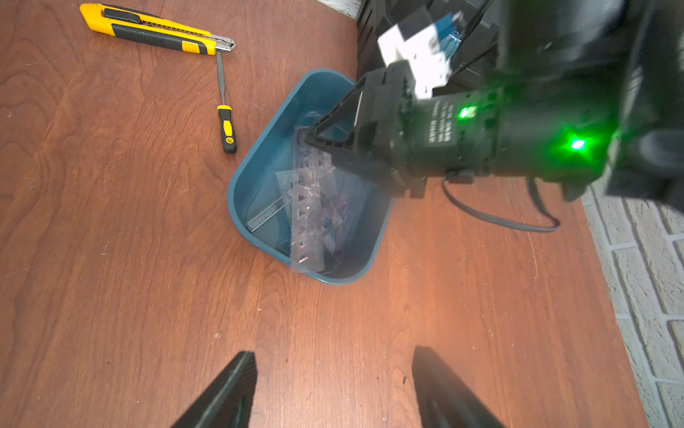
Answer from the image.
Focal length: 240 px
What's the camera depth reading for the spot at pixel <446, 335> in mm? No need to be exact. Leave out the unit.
348

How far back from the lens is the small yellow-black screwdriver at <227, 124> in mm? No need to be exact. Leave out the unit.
299

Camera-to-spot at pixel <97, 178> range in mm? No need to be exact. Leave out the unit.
243

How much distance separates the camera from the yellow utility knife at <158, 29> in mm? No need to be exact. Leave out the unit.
299

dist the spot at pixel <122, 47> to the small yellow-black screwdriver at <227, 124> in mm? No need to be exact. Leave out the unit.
152

